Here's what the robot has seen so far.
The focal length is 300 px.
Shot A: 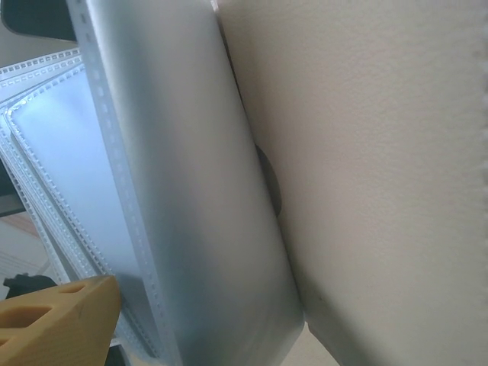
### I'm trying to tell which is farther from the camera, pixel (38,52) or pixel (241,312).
pixel (38,52)

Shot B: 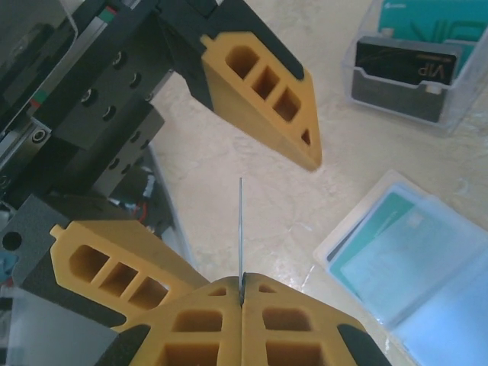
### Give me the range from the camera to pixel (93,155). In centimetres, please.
12.7

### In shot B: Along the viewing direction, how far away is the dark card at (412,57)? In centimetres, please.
24.3

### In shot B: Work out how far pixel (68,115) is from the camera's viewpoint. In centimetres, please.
9.5

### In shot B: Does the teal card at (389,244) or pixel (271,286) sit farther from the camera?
teal card at (389,244)

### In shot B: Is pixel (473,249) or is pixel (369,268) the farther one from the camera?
pixel (369,268)

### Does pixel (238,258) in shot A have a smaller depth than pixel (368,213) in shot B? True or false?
True.

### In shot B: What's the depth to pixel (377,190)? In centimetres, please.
26.9

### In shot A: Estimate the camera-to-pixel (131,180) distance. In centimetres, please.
6.5

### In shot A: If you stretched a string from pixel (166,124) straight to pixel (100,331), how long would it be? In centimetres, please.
6.2

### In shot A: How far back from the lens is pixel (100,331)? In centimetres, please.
8.4

